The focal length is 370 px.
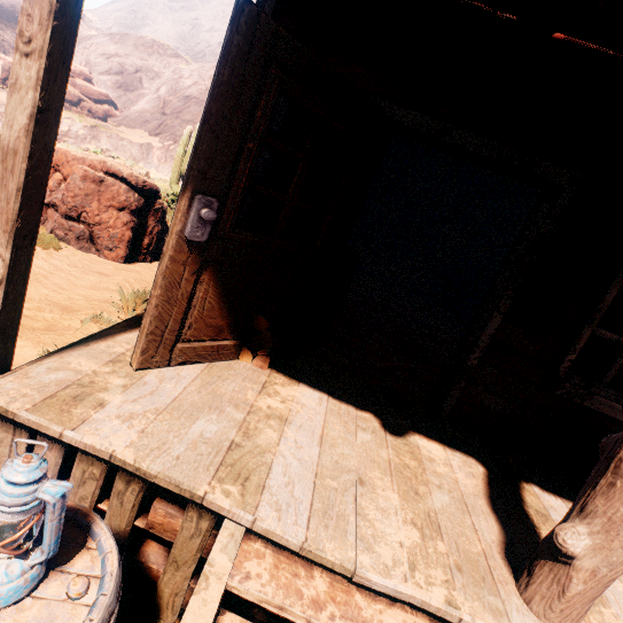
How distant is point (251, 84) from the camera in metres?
1.97

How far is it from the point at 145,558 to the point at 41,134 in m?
2.21

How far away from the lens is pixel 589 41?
2710 mm

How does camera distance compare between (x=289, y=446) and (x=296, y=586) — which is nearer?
(x=296, y=586)

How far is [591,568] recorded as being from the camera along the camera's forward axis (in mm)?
1751

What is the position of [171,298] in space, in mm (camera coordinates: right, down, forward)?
(-884, -83, 2271)

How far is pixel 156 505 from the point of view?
1.91 metres

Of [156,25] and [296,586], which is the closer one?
[296,586]

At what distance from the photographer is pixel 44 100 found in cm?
150

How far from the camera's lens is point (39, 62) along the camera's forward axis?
1.42m

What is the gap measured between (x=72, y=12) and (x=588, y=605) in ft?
11.4

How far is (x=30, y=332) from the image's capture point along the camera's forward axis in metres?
3.70

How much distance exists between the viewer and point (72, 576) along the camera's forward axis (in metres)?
1.24

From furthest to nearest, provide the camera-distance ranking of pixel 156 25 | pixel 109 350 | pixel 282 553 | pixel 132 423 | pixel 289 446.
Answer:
pixel 156 25
pixel 109 350
pixel 289 446
pixel 132 423
pixel 282 553

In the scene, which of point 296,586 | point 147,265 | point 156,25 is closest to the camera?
point 296,586

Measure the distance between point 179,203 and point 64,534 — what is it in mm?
1608

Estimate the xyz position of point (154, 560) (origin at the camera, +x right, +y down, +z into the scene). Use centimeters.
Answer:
(-87, 136, 205)

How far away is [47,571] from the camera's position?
1226 mm

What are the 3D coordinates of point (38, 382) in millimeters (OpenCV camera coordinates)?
(-1473, 380, 1939)

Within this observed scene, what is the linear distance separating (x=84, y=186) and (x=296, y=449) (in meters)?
5.81

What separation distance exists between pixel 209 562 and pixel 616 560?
1.75 m

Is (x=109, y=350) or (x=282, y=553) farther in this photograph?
(x=109, y=350)

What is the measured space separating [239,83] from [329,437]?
2.24m
